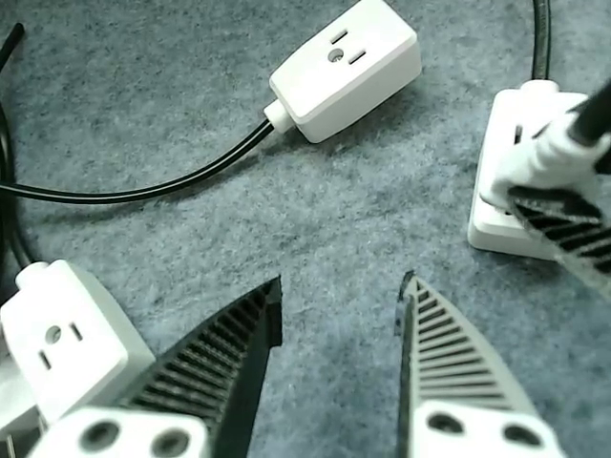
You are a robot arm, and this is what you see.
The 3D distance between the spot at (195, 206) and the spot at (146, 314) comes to 42 millimetres.
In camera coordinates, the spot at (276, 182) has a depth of 158 millimetres.
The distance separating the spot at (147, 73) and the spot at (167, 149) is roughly 44 millimetres.
